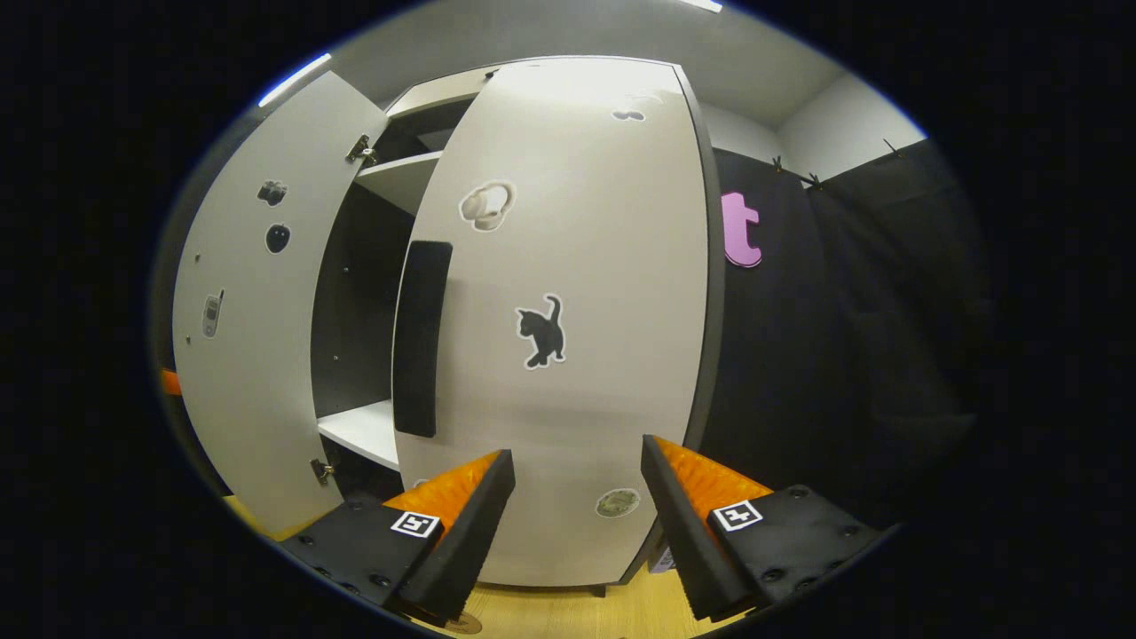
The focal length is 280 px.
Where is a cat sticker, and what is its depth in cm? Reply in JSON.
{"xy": [538, 327], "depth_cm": 19.6}
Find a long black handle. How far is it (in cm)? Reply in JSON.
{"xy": [428, 254], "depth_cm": 15.8}
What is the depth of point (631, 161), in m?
0.210
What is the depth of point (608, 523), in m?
0.202
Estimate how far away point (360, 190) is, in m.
0.316
